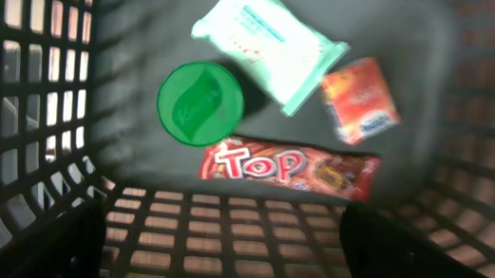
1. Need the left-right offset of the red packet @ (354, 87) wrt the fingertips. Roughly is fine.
Right: 13 cm
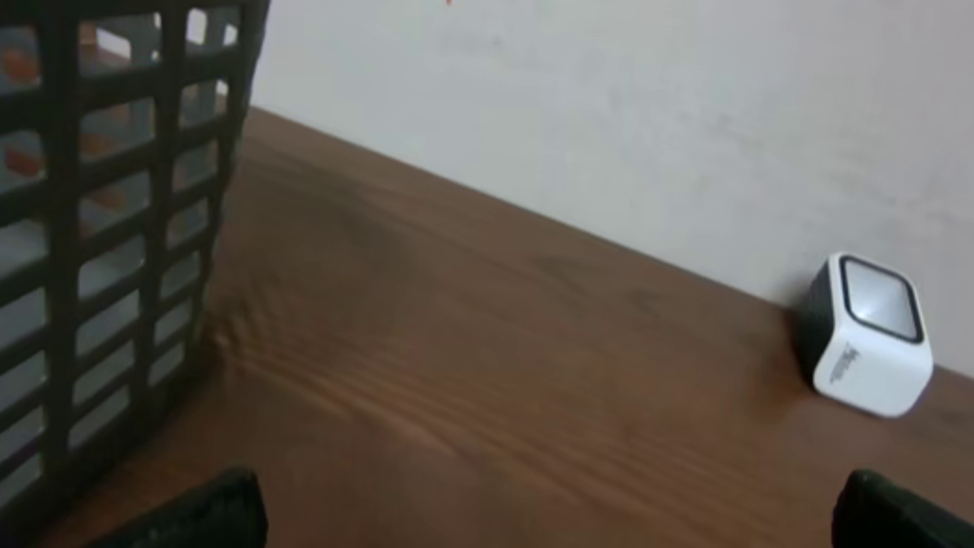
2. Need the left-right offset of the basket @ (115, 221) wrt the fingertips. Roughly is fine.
Left: 13 cm
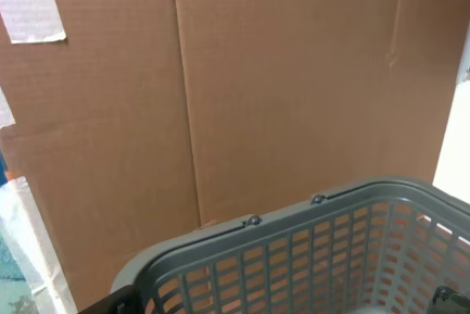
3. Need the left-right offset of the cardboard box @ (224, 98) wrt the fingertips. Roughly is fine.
Left: 8 cm
